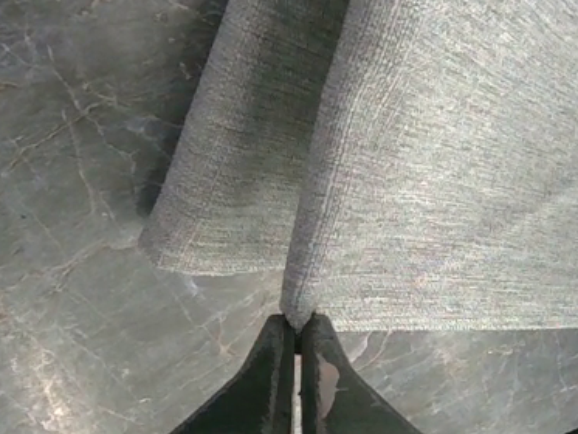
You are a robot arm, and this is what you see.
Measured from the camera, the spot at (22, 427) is 20 cm away.
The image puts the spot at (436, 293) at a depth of 20 cm.
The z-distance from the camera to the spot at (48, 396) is 20 cm.
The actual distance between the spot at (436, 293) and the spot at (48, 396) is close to 12 cm.
